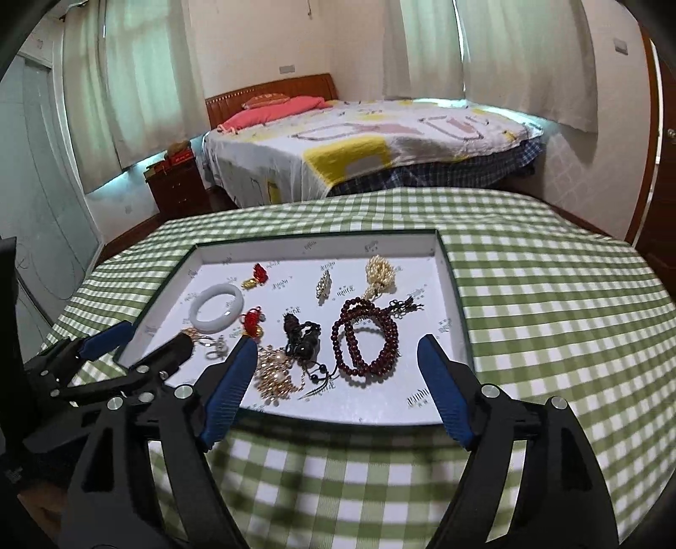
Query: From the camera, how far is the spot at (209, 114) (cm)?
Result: Roughly 183.1 cm
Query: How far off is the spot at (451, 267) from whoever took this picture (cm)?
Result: Roughly 22.4 cm
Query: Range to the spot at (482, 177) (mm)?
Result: Roughly 865 mm
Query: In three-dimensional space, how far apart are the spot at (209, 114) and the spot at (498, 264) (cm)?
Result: Roughly 251.0 cm
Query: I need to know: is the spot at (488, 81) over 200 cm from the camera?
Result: No
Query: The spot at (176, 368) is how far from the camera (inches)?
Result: Roughly 4.8 in
